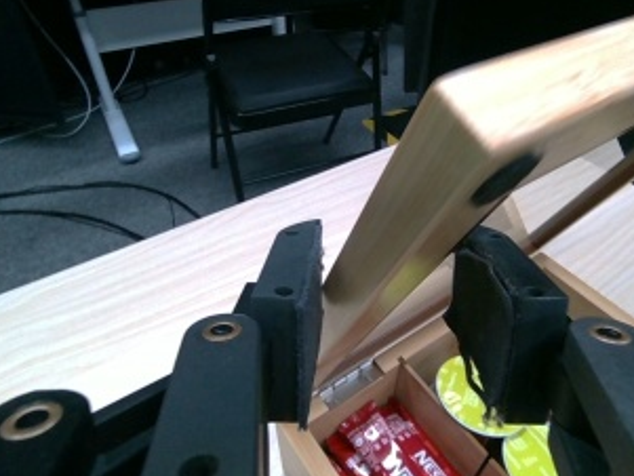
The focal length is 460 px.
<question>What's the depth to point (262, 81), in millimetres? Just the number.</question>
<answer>1198</answer>
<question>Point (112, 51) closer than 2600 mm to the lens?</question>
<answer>yes</answer>
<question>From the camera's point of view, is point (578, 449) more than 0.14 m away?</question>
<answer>no</answer>
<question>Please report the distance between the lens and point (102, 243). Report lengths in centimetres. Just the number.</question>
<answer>137.4</answer>
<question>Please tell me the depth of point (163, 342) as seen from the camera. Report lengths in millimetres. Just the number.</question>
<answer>371</answer>
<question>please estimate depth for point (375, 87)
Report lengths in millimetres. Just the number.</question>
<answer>1216</answer>
